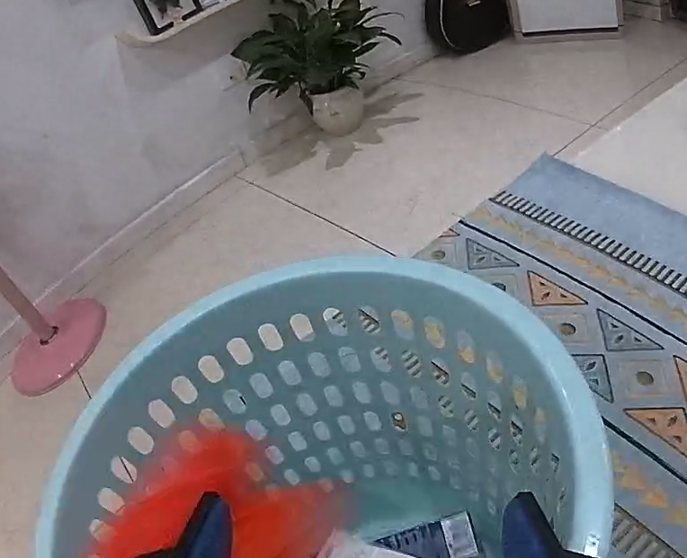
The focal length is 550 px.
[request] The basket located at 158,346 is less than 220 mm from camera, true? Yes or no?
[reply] no
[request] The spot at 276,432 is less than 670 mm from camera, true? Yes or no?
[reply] yes
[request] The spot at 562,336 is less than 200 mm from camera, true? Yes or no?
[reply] no
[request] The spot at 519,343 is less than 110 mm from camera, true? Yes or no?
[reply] no
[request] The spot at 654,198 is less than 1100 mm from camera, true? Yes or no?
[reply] yes
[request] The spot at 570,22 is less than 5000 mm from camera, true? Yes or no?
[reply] yes
